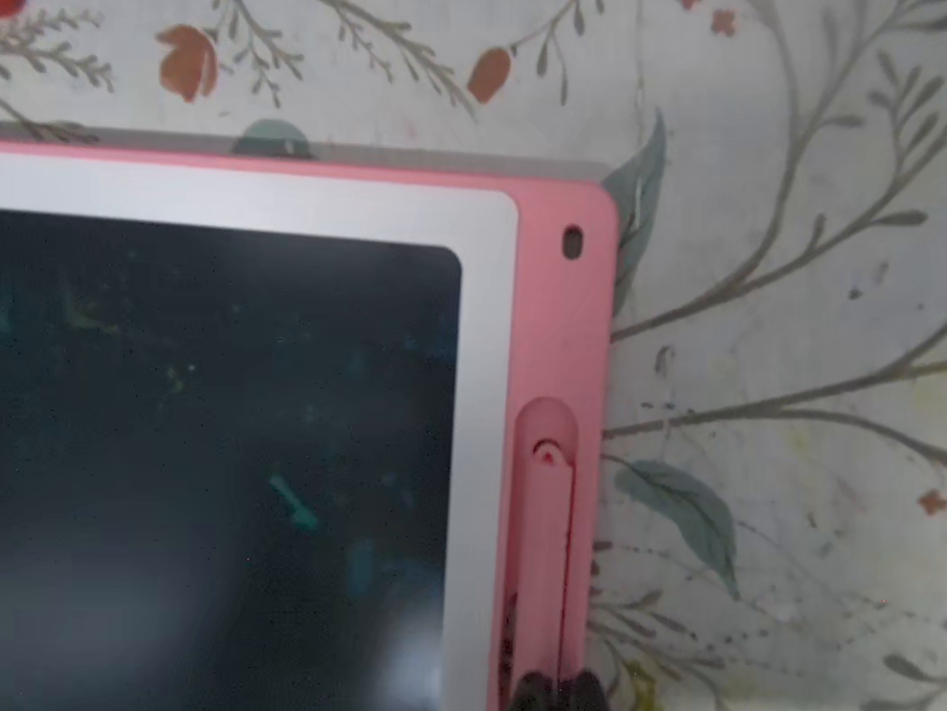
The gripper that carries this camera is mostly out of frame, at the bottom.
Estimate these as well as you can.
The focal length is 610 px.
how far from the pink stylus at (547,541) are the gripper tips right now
2.4 centimetres
